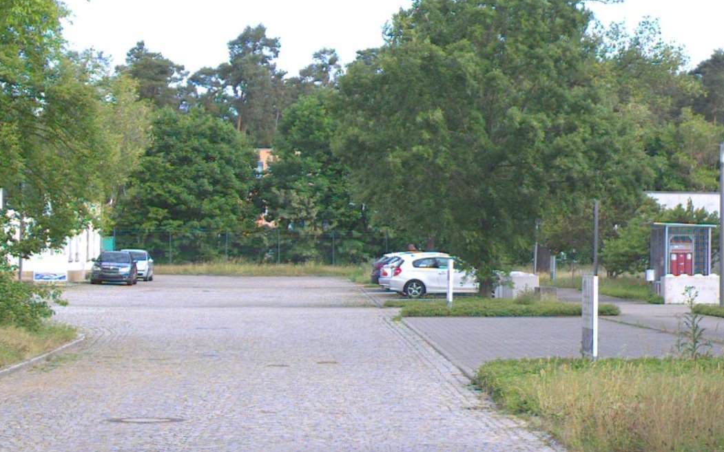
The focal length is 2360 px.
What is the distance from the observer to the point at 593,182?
67414 mm

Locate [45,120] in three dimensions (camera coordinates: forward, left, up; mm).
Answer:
(39297, 5269, 1746)

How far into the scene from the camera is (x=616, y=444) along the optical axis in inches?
708

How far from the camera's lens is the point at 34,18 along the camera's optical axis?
31.5 m

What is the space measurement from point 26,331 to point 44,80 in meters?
3.94

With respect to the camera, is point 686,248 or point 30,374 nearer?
point 30,374

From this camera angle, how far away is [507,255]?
66297mm

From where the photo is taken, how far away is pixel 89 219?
37825mm

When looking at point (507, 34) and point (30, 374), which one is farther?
point (507, 34)

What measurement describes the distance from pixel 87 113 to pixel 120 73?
0.81 meters

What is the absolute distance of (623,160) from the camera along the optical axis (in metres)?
66.0

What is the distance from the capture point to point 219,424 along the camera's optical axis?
22.9 meters

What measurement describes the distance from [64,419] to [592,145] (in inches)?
1643

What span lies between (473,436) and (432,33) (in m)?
46.8

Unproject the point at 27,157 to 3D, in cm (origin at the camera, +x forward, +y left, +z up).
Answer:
(3628, 514, 105)

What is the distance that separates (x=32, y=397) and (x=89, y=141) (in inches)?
443

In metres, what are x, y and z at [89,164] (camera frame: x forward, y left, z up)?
(38.93, 4.49, 1.01)

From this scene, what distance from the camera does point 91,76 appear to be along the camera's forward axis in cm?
3761

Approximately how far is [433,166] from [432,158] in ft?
0.77

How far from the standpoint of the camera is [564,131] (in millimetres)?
63605
